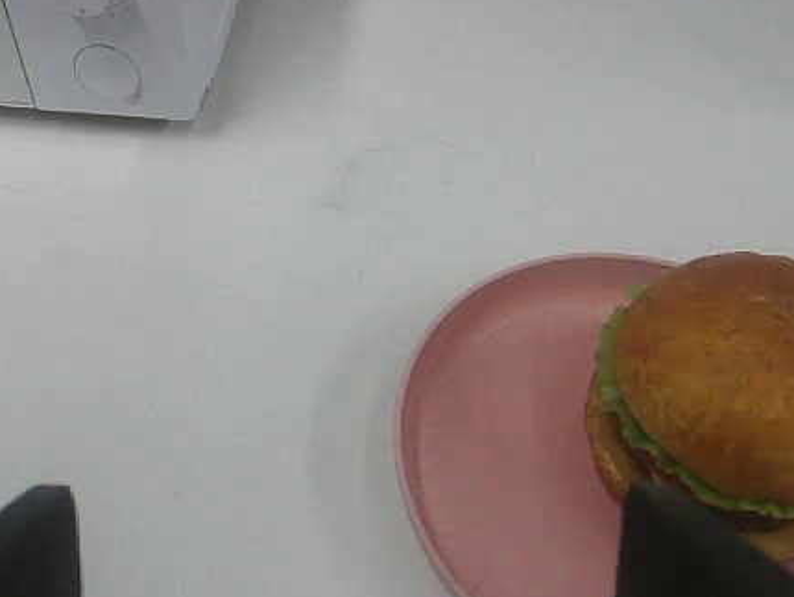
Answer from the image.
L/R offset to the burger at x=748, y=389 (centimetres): right by 13.5
